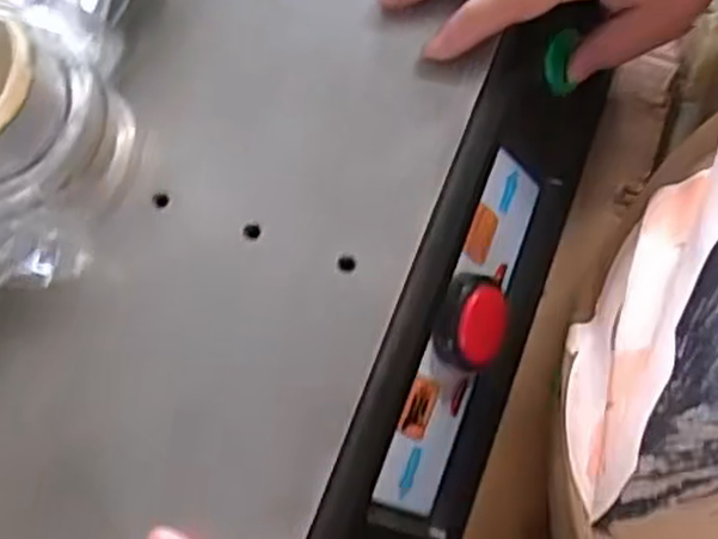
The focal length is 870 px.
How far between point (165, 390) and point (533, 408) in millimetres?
178

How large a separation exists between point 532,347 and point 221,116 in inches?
7.59

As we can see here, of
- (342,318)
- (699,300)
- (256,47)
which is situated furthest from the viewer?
(256,47)

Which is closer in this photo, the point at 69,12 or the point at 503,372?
the point at 69,12

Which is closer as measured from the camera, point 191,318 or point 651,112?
point 191,318

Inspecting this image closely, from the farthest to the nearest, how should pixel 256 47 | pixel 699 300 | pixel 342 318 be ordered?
pixel 256 47, pixel 342 318, pixel 699 300

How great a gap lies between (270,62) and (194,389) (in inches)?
6.30

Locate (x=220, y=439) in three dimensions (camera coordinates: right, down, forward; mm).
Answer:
(-55, 68, 378)

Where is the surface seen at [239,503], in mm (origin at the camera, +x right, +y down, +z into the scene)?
(-45, 90, 366)

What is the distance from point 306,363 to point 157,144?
0.13 meters

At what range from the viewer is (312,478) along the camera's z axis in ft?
1.21

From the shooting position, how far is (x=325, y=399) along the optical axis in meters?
0.38

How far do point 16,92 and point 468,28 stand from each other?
189 millimetres

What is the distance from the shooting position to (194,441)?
1.245 ft

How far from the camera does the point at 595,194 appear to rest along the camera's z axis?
457mm

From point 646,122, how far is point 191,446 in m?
0.28

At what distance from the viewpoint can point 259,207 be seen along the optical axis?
403 millimetres

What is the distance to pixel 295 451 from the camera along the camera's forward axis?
1.221 ft

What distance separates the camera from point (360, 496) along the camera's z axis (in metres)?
0.38

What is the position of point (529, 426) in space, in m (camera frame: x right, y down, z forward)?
(0.086, 0.078, 0.442)

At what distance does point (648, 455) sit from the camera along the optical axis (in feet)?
0.82

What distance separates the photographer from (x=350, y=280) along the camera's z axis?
0.39m

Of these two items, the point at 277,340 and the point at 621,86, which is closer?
the point at 277,340
